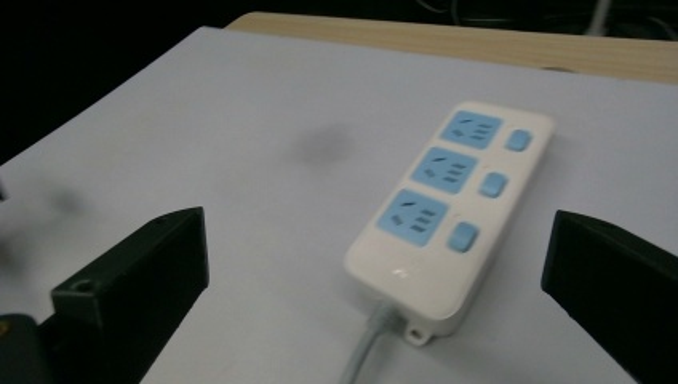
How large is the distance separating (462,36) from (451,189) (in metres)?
0.28

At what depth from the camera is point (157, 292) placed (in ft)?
0.23

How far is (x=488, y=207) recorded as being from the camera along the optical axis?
20.4 cm

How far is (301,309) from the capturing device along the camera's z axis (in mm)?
224

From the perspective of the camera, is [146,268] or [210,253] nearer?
[146,268]

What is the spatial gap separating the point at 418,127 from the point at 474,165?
8.9 cm

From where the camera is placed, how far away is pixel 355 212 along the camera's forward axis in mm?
261

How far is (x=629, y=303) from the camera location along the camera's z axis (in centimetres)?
6.8

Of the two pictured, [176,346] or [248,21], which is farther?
[248,21]

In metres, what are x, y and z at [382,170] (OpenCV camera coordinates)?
(0.036, -0.017, 0.280)

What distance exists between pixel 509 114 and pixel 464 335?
154 millimetres

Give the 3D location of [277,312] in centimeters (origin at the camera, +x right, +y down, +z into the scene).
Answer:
(-4.0, 7.9, 22.7)

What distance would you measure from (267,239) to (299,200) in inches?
1.59

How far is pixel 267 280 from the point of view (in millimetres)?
244

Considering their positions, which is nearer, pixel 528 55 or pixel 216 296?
pixel 216 296

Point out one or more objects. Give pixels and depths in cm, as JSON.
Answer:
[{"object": "strip", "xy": [451, 202], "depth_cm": 21.1}]

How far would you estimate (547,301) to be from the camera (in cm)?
19.0

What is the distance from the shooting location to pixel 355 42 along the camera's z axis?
464 mm
